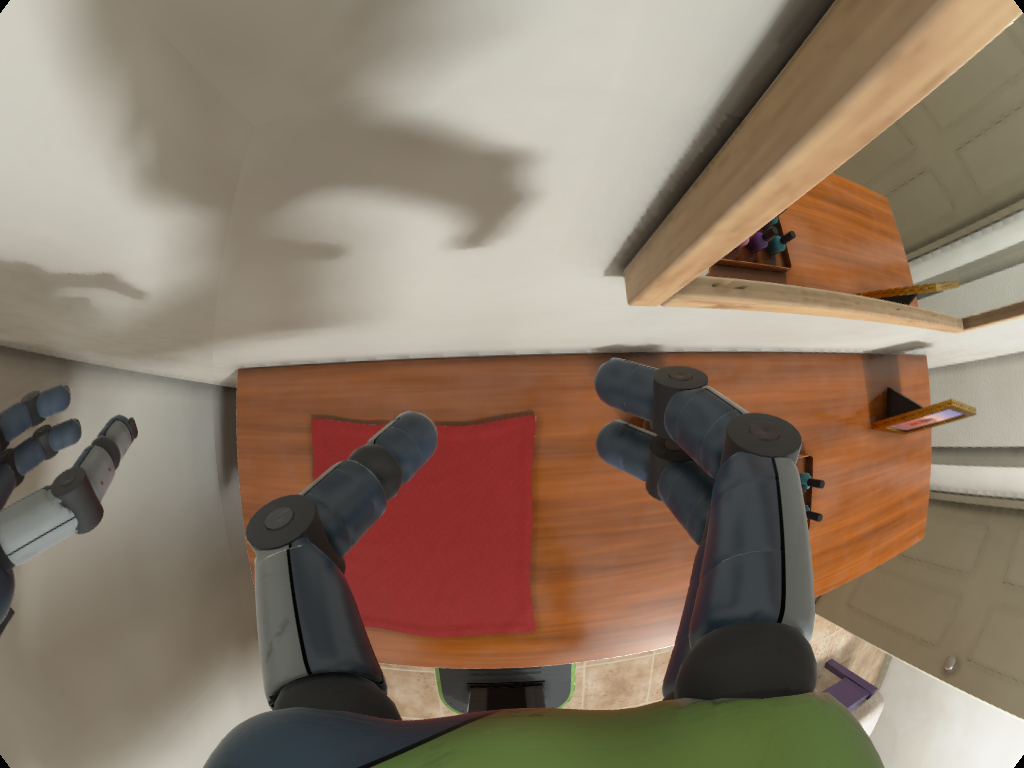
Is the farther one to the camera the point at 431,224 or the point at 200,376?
the point at 200,376

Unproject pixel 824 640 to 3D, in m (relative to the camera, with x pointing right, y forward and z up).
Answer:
(1.776, 1.284, -1.457)

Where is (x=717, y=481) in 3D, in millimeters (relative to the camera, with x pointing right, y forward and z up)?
(40, 65, -19)

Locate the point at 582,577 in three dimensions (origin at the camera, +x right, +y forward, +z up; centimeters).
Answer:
(10.2, 49.5, -27.9)

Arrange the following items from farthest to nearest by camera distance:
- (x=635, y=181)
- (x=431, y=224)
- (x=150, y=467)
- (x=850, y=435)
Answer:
(x=850, y=435), (x=150, y=467), (x=431, y=224), (x=635, y=181)

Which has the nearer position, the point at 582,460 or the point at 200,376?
the point at 582,460

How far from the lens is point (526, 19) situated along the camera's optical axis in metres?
0.060

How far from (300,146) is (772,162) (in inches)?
5.79

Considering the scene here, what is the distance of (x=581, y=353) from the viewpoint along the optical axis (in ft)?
1.730

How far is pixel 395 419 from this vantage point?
0.121 meters

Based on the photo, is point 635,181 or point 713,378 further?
point 713,378

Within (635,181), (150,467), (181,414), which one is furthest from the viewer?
(181,414)

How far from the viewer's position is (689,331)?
0.401 meters

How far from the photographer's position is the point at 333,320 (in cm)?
30.8

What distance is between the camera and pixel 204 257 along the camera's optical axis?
6.08 inches

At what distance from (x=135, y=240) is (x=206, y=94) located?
119mm

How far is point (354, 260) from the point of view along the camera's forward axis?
0.194 metres

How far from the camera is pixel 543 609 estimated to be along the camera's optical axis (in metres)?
0.488

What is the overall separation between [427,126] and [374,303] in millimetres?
192

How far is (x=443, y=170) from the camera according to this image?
123mm

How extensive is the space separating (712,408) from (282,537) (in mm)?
102

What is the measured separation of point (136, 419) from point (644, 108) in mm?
823

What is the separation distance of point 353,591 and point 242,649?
1.879 feet
